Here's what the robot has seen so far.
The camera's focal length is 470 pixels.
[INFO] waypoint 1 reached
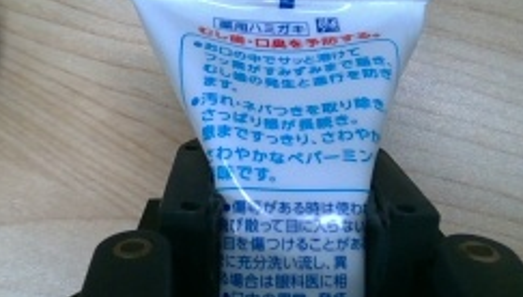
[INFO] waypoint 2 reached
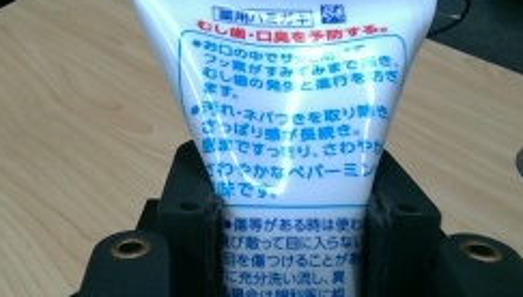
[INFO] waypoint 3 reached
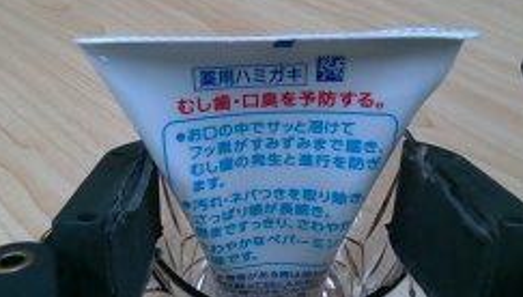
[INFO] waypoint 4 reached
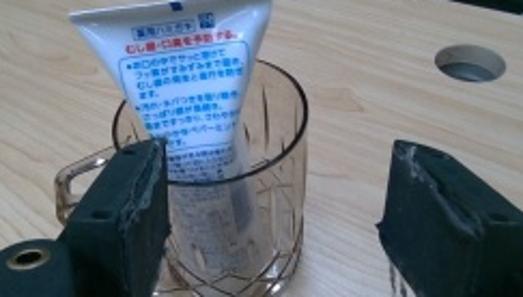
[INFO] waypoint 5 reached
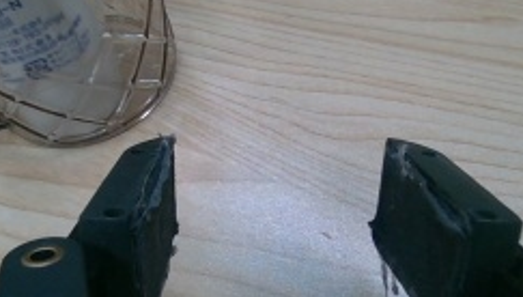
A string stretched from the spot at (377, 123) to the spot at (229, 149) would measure 0.049 m.
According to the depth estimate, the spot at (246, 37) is 0.182 m from the camera.
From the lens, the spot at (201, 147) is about 0.154 m away.
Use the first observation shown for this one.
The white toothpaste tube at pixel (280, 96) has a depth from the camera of 0.083 m.
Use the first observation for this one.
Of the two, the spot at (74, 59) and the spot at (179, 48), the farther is the spot at (74, 59).
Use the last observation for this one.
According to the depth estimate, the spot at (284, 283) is 0.126 m from the camera.
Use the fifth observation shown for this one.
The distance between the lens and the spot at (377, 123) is 0.153 m.
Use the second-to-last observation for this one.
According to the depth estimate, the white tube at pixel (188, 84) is 0.150 m from the camera.
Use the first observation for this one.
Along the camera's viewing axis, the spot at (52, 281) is 0.115 m out.
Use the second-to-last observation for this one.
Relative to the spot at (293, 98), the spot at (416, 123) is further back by 0.123 m.
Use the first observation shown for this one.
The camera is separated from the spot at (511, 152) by 0.118 m.
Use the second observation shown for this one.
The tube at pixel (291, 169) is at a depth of 0.083 m.
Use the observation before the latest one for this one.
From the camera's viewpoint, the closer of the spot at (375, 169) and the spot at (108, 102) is the spot at (375, 169).
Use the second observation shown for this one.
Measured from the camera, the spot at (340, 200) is 0.083 m away.
